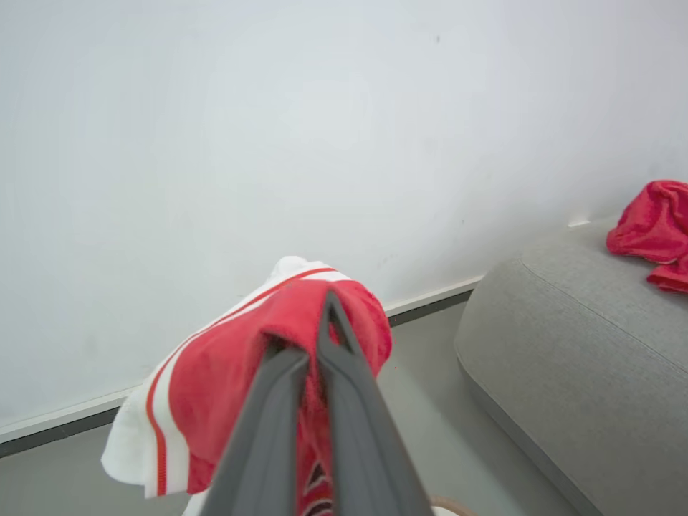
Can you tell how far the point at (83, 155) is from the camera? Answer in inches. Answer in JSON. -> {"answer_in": 15.8}
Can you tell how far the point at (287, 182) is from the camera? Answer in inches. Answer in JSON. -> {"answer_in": 21.9}
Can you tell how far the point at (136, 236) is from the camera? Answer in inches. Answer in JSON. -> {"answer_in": 18.9}
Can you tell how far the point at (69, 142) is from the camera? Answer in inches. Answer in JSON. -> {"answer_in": 15.3}
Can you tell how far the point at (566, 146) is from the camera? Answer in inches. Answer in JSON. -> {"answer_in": 33.3}
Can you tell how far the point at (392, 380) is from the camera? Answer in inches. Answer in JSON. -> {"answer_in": 29.7}
